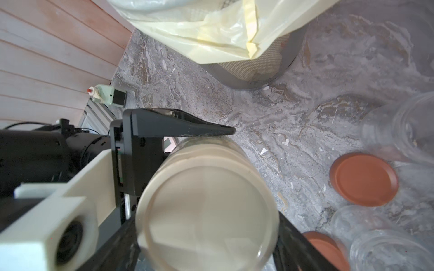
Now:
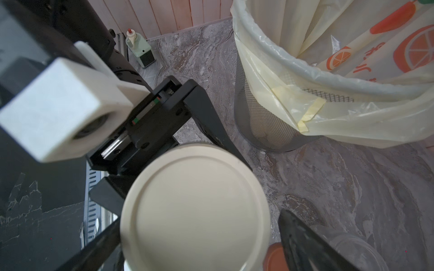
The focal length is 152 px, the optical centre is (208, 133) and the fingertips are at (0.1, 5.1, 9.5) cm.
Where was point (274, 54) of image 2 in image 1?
[155, 7]
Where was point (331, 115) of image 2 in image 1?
[269, 6]
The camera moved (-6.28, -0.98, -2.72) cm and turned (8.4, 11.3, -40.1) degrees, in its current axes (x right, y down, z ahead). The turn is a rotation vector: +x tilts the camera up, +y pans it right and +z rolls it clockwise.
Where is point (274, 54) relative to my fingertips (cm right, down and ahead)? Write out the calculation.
Same point in image 1: (155, 7)
Lens distortion: small
Without the rotation = (155, 7) rotated by (-8.4, -11.3, 40.1) degrees = (212, 23)
Shift in x = 212 - 274 = -62 px
Pixels from centre = 212 - 208 = 4 px
Depth = (focal length * move right - pixels from centre * move ahead) / shift = (152 * (-6.28) - 4 * (-2.72)) / (-62) = (-954.56 - (-10.88)) / (-62) = -943.68 / (-62) = 15.2 cm
Right of the camera ≈ 6.6 cm
Down from the camera ≈ -7.4 cm
Offset = (right, down, depth) - fingertips = (6.6, -7.4, 15.2) - (0.1, 5.1, 9.5) = (6.5, -12.5, 5.7) cm
Between the fingers? no
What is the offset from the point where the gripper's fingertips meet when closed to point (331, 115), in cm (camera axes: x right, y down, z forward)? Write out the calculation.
Same point in image 1: (269, 6)
Lens distortion: small
Without the rotation = (269, 6) rotated by (-8.4, -11.3, 40.1) degrees = (284, 94)
Shift in x = 284 - 331 = -47 px
Pixels from centre = 284 - 208 = 76 px
Depth = (focal length * move right - pixels from centre * move ahead) / shift = (152 * (-6.28) - 76 * (-2.72)) / (-47) = (-954.56 - (-206.72)) / (-47) = -747.84 / (-47) = 15.9 cm
Right of the camera = (x - centre x) * depth / focal length = (331 - 208) * 15.9 / 152 = 12.9 cm
Down from the camera = (y - centre y) * depth / focal length = (115 - 133) * 15.9 / 152 = -1.9 cm
Offset = (right, down, depth) - fingertips = (12.9, -1.9, 15.9) - (0.1, 5.1, 9.5) = (12.8, -7.0, 6.4) cm
Between the fingers? no
